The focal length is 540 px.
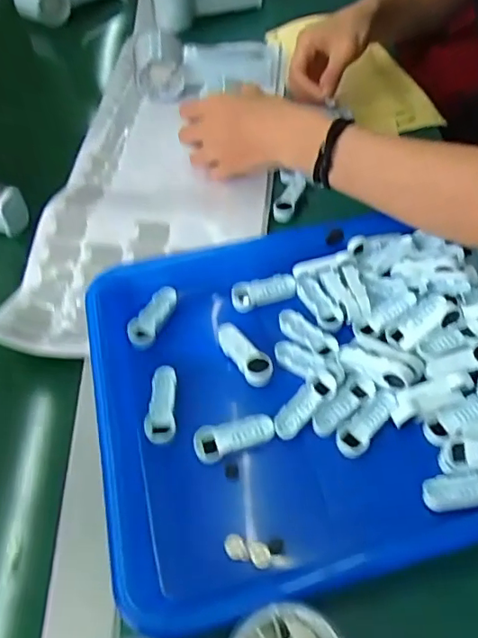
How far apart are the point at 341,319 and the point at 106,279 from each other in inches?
6.86

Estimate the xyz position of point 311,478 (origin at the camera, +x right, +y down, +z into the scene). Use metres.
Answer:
(0.044, 0.098, 0.336)

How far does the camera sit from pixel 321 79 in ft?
1.742

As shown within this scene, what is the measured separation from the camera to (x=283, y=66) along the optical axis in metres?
0.636

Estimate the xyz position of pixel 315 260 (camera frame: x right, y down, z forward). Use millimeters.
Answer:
(60, -46, 421)

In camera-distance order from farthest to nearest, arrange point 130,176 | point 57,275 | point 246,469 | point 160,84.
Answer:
point 160,84, point 130,176, point 57,275, point 246,469

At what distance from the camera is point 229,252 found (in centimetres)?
41.5

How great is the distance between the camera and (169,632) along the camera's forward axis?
0.887ft

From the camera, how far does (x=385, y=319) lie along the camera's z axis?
39.0cm

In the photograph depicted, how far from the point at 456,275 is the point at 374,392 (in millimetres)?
110

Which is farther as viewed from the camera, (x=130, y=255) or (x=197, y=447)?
(x=130, y=255)

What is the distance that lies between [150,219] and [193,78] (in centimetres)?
20.8

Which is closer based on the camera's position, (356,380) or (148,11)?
(356,380)

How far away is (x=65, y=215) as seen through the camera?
469mm

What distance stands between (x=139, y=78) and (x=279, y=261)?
0.297m

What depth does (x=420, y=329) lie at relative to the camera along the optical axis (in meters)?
0.375

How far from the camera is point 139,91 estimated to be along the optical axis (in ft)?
1.918

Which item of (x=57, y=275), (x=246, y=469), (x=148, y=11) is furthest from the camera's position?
(x=148, y=11)

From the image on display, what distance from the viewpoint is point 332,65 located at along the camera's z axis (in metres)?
0.534

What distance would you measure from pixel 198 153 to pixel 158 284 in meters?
0.154

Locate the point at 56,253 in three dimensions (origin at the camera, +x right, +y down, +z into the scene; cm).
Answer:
(-15.3, -5.5, 46.0)

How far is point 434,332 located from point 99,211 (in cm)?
29.2

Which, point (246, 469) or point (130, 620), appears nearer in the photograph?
point (130, 620)
